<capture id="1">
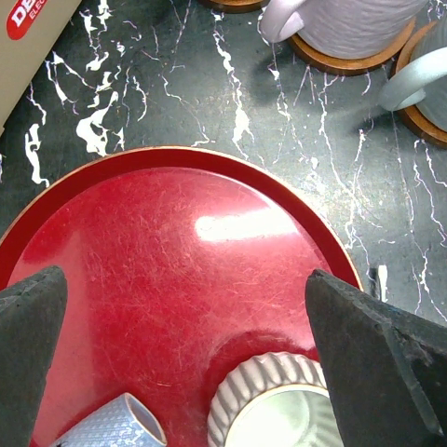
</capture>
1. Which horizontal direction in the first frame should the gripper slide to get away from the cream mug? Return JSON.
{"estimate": "left"}
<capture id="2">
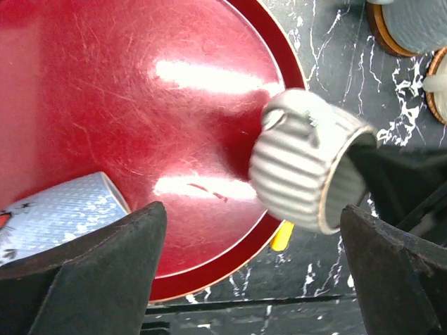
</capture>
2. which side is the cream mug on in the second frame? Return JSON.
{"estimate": "right"}
